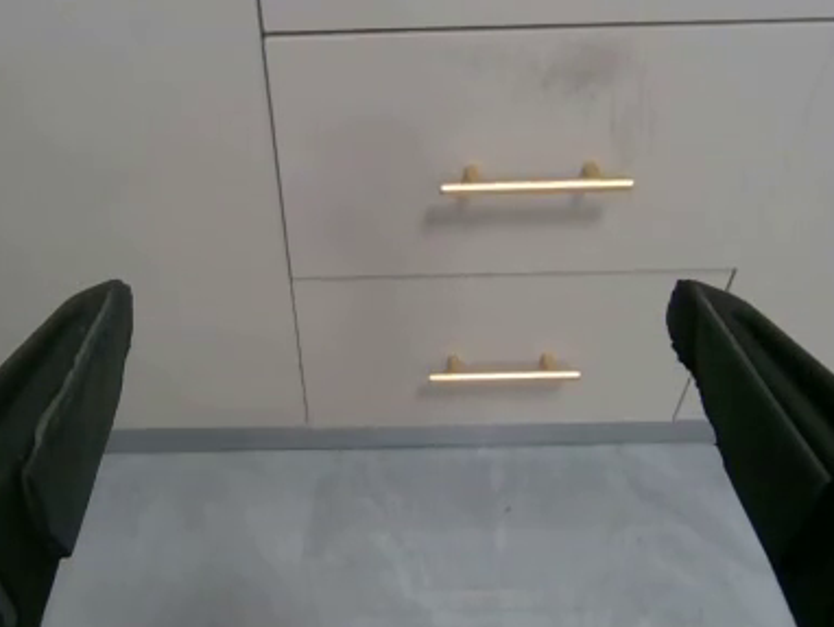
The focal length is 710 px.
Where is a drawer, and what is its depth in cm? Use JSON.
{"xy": [658, 101], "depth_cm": 52.1}
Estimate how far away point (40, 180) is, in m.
0.567
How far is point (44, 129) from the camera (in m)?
0.535
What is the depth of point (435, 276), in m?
0.639
